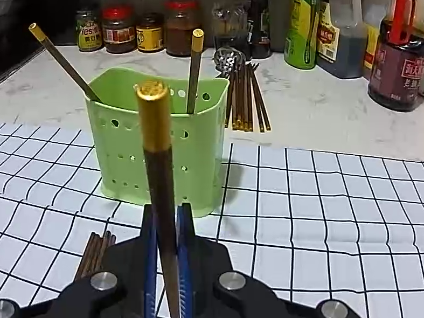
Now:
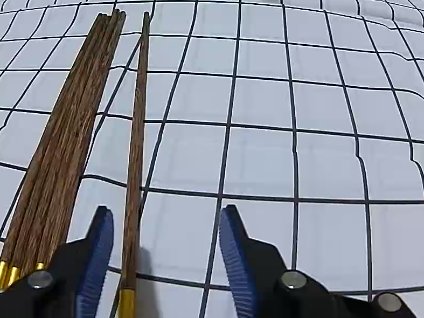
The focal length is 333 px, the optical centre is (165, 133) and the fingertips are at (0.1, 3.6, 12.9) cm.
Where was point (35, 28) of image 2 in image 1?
[34, 230]
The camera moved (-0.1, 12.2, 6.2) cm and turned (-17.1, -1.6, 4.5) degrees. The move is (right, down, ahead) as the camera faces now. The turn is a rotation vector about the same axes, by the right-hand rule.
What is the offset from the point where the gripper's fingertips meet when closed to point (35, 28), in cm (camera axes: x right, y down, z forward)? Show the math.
In image 1: (34, 230)
Lens distortion: too large to triangulate
Depth by eye ≈ 31.1 cm
Right of the camera ≈ -13.4 cm
Down from the camera ≈ -10.9 cm
Offset = (right, down, depth) − fingertips = (-13.4, -10.9, 31.1) − (0.1, 3.6, 12.9) = (-13.5, -14.5, 18.2) cm
Between the fingers? no
